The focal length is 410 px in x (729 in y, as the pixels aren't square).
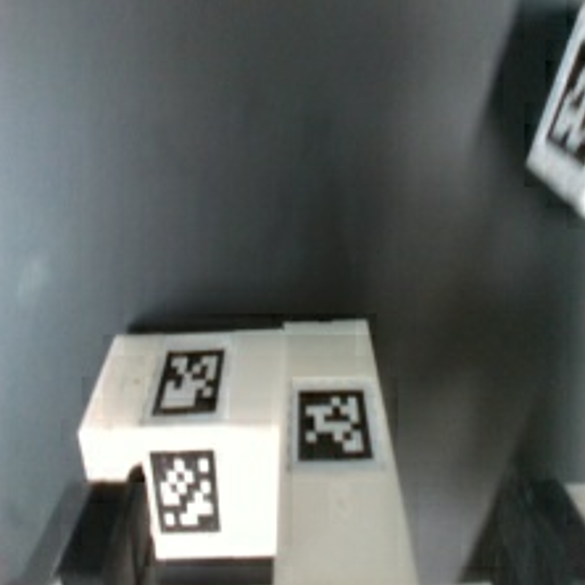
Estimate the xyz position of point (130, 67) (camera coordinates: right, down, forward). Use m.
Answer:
(-0.051, -0.040, 0.132)

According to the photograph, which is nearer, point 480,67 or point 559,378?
point 480,67

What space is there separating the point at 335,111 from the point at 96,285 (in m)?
0.09

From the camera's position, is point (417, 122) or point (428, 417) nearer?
point (417, 122)

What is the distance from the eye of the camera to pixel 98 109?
0.14 m

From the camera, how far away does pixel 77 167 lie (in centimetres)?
14.0

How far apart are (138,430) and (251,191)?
5.8 centimetres

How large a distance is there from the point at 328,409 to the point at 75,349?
0.10 metres

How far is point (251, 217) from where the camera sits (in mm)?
144

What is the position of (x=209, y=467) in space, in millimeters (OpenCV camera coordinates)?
(-25, 30, 127)

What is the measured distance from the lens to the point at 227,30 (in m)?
0.13

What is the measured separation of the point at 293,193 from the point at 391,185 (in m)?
0.03

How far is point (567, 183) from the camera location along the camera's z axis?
0.12 metres

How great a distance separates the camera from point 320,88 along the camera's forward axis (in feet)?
0.44

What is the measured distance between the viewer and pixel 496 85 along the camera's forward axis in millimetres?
133

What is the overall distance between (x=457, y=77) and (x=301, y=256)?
0.198 ft

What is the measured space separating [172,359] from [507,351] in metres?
0.12

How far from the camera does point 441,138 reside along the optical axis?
5.41 inches

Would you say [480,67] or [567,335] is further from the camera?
[567,335]

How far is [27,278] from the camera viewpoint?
149mm

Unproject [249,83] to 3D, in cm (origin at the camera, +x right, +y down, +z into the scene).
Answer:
(-1.4, -3.8, 13.3)
